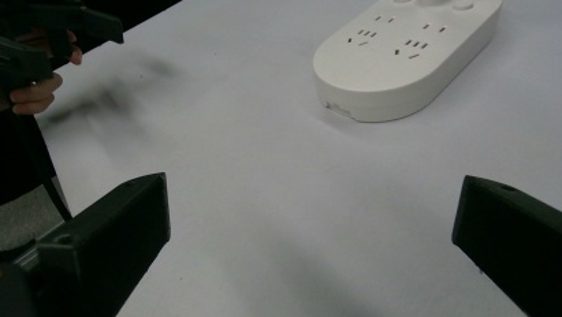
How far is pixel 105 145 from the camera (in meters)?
0.30

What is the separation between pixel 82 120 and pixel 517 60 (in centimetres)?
43.2

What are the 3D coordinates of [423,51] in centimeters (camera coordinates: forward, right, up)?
(21.3, 10.2, 7.7)

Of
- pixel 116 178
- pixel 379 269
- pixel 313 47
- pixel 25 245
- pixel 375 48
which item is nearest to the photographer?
pixel 379 269

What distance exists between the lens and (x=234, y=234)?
193 mm

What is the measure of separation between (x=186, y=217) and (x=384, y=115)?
0.16 metres

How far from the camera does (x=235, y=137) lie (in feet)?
0.83

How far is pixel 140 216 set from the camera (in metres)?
0.08

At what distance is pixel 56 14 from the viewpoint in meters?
0.29

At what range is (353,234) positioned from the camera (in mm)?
171

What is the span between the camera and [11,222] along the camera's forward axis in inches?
49.47

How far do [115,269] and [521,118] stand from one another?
0.23 m

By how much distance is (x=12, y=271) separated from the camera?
0.167 ft

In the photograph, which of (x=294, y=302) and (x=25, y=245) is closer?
(x=294, y=302)

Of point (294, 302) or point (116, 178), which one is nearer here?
point (294, 302)

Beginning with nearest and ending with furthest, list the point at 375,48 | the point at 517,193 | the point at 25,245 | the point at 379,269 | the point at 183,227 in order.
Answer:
the point at 517,193
the point at 379,269
the point at 183,227
the point at 375,48
the point at 25,245

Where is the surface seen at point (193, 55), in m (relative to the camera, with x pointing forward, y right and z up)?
(0.380, -0.112, 0.132)

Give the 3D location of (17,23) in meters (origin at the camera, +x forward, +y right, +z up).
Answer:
(0.279, -0.250, 0.127)

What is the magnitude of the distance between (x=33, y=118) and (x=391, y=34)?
0.45 m

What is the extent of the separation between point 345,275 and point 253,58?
25.6 cm

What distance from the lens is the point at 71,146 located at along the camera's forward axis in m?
0.32

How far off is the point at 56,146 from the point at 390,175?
1.136 ft

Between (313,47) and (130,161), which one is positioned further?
(313,47)
